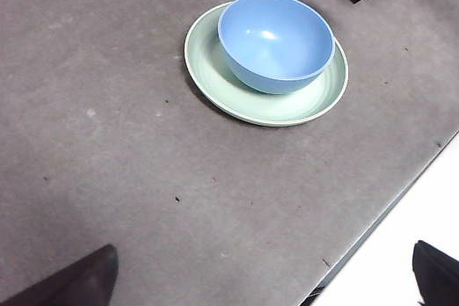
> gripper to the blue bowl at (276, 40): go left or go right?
right
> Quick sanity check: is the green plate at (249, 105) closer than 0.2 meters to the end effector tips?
no
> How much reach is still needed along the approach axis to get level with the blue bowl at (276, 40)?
43.1 centimeters
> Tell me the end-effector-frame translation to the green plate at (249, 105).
left by 2.1 centimeters, then down by 3.3 centimeters, then forward by 34.8 centimeters
